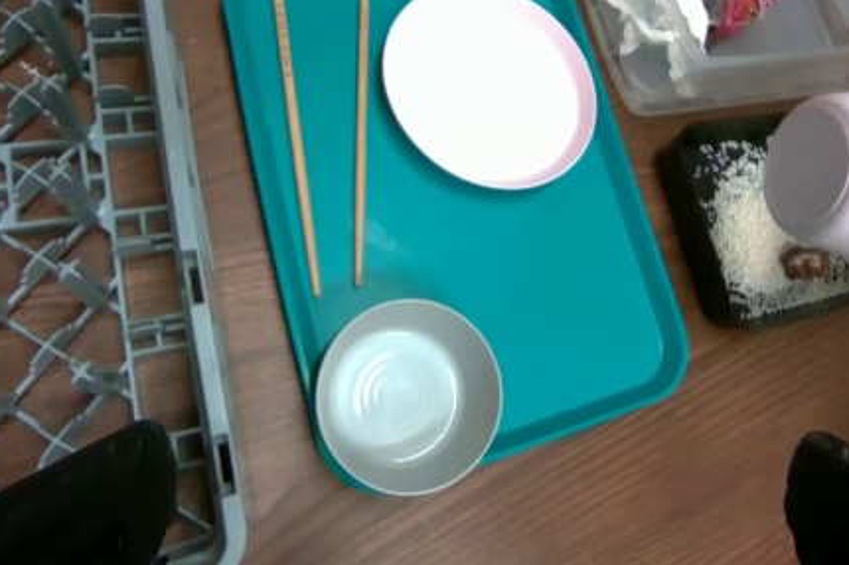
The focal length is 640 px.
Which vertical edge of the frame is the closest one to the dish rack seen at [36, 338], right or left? left
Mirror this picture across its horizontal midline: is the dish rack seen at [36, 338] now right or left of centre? left
